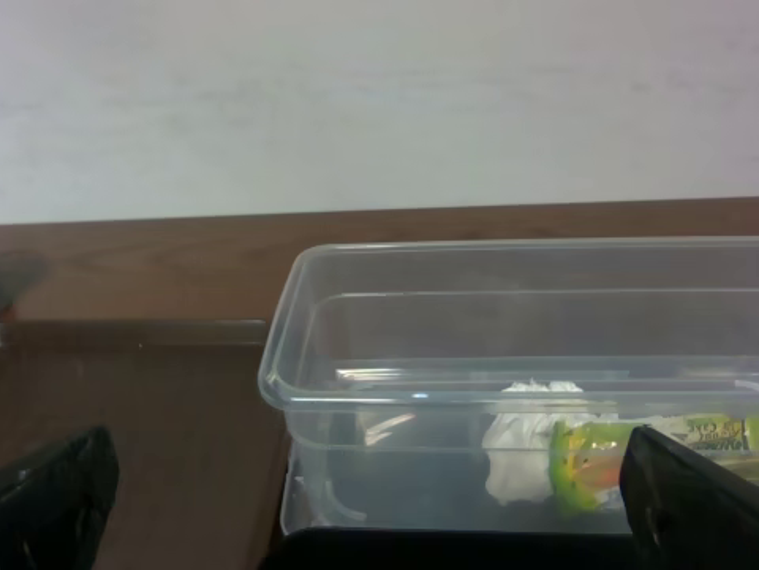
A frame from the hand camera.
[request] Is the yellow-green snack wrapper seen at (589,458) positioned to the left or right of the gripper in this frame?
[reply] right
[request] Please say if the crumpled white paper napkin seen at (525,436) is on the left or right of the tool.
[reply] right
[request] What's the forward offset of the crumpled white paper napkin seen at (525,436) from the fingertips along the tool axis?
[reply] 0.128 metres
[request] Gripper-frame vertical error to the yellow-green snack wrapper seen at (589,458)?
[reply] down by 0.113 metres
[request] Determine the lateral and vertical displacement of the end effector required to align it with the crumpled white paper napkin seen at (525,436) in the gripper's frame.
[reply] right by 0.080 metres / down by 0.103 metres
